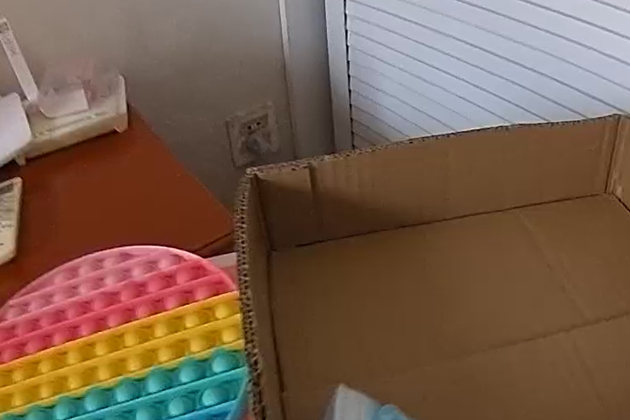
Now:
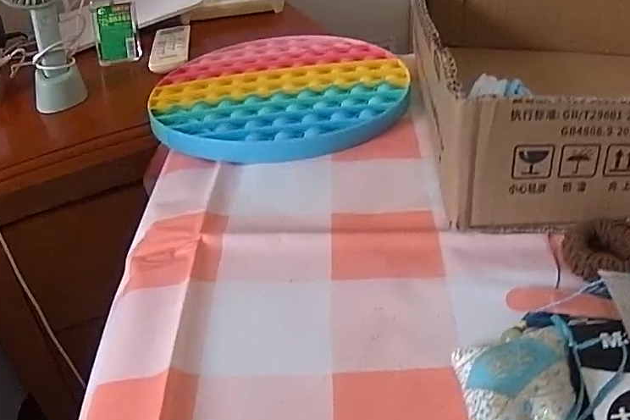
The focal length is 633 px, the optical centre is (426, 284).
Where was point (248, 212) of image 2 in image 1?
out of view
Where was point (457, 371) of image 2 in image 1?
out of view
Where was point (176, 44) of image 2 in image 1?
[3, 221]
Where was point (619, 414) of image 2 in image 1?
out of view
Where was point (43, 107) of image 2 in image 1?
out of view
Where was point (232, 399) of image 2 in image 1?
out of view
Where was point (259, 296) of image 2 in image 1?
out of view
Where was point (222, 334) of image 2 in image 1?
out of view
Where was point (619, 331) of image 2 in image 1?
out of view
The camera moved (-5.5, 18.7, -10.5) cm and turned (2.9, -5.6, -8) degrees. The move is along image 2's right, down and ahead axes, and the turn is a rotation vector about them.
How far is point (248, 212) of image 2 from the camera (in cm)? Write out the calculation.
In image 1: out of view, so can't triangulate
Depth ≈ 33.8 cm
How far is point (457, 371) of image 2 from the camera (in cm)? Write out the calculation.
In image 1: out of view, so can't triangulate
Depth ≈ 25.2 cm
